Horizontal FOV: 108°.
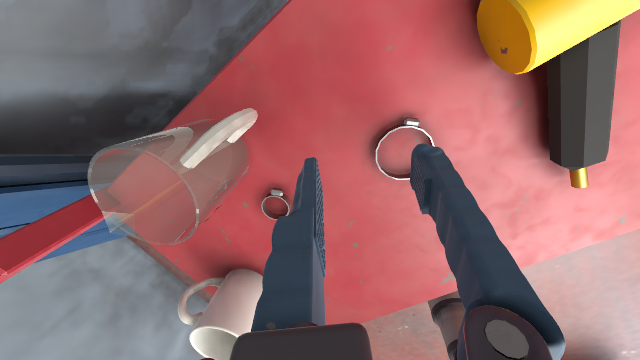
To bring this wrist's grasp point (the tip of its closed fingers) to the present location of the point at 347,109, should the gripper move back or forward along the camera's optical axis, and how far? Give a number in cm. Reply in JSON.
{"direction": "forward", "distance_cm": 4.3}

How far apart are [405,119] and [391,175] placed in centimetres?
6.3

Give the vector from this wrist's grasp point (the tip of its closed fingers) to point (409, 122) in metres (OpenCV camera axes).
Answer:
(0.089, -0.053, 0.030)

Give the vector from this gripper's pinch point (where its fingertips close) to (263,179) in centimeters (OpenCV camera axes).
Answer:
(-7.2, 0.4, 9.1)

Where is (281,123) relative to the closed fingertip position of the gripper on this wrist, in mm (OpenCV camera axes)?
(-43, -58, 58)

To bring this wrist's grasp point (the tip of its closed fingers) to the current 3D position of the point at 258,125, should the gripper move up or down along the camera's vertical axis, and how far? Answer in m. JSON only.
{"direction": "up", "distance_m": 0.057}

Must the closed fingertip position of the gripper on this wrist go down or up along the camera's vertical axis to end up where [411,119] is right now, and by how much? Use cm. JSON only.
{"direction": "up", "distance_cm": 5.6}

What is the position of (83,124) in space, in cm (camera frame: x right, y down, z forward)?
(-64.9, -15.2, 64.3)

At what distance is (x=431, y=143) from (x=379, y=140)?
53 millimetres

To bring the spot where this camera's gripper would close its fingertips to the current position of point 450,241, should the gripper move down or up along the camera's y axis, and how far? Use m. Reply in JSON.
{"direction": "down", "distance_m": 0.037}

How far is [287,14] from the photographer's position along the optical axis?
21.6cm

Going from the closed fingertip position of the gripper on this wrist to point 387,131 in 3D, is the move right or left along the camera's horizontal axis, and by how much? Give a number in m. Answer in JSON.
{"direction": "right", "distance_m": 0.070}

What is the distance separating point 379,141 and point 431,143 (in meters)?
0.053

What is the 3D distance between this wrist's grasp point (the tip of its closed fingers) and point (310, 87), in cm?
9.9

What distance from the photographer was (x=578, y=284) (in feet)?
4.361

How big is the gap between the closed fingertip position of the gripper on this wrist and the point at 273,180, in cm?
10.8

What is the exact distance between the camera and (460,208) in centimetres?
12.1

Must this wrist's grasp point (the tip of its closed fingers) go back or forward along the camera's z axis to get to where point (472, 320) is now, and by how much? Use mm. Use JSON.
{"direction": "back", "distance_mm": 124}

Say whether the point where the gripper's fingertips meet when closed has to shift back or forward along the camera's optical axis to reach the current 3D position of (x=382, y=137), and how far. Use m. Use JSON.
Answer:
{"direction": "forward", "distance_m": 0.042}

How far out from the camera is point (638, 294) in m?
1.311
